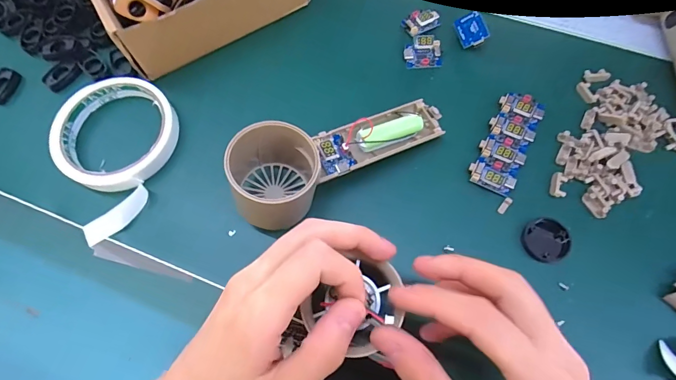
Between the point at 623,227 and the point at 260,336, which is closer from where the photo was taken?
the point at 260,336

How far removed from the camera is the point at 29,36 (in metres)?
0.343

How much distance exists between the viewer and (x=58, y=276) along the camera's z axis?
3.832 ft

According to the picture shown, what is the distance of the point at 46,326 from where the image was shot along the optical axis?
1168mm

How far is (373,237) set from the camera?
0.692 feet

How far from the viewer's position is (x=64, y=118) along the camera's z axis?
0.999ft

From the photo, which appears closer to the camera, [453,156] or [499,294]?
[499,294]

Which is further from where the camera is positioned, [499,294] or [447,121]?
[447,121]

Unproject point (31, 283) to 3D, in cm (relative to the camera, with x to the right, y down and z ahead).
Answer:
(-89.3, 27.3, 113.1)

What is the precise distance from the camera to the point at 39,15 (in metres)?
0.348

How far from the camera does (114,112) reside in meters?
0.329

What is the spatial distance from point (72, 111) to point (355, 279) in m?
0.268

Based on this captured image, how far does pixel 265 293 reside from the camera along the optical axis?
179 mm

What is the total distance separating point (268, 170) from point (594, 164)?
0.787ft

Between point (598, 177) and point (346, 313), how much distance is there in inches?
8.51

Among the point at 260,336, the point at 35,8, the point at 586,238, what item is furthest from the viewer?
the point at 35,8

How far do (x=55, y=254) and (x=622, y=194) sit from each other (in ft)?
4.492

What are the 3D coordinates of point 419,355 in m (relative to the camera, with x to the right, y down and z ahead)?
(0.040, 0.080, 0.189)

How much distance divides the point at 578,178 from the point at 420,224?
0.395 feet

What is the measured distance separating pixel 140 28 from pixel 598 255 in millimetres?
362

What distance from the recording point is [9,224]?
41.39 inches

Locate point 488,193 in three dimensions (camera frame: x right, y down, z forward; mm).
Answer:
(110, 2, 284)

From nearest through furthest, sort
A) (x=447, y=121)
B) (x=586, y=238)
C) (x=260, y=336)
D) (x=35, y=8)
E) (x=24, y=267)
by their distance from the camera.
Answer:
(x=260, y=336) → (x=586, y=238) → (x=447, y=121) → (x=35, y=8) → (x=24, y=267)
